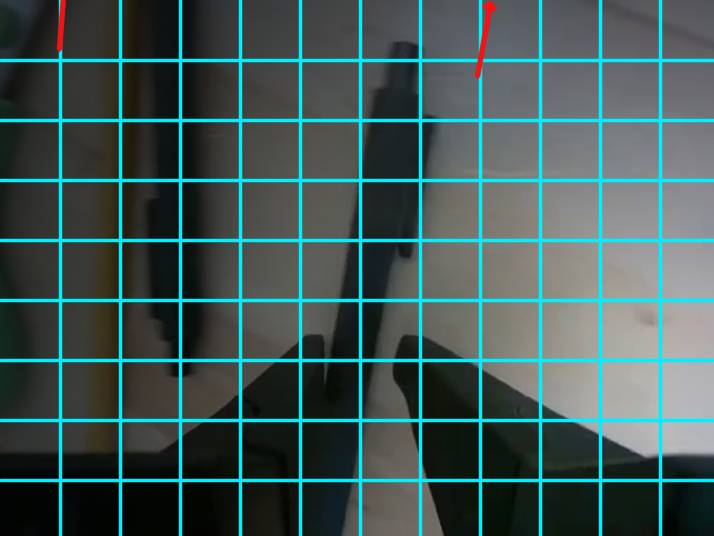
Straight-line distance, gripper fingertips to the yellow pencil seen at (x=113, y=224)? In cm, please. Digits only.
6.8
